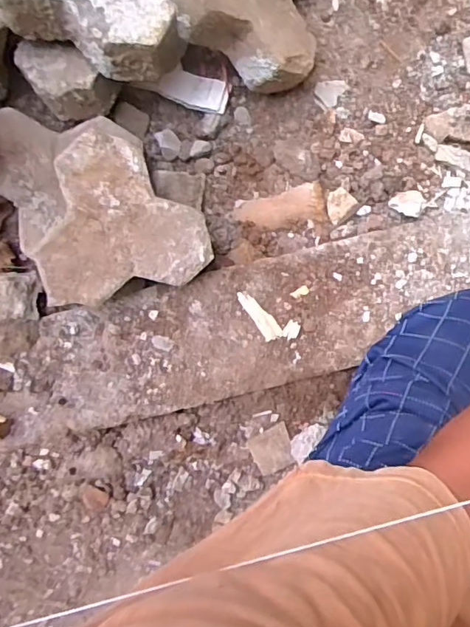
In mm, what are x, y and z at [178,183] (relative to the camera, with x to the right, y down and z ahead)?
(-67, -172, 725)

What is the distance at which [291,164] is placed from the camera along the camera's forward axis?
0.732 metres

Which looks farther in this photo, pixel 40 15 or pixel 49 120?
pixel 49 120

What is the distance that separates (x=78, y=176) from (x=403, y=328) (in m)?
0.408

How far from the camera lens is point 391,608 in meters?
0.228

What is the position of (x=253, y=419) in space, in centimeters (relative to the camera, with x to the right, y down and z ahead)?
(3.4, 15.3, 75.8)

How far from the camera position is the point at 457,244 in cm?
69.0

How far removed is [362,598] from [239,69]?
0.642m

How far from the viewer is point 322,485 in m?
0.337

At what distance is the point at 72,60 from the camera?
2.181 ft

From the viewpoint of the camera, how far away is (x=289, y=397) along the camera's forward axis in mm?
739

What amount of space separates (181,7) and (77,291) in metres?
0.345

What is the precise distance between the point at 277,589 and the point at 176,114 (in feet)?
2.222

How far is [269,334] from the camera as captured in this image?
707 mm

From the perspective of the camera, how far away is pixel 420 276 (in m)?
0.694

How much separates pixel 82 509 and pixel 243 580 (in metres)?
0.605

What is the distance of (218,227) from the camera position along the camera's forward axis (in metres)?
0.763

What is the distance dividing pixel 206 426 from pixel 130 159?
0.368m

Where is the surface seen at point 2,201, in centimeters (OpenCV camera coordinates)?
(-28.4, -14.0, 72.5)
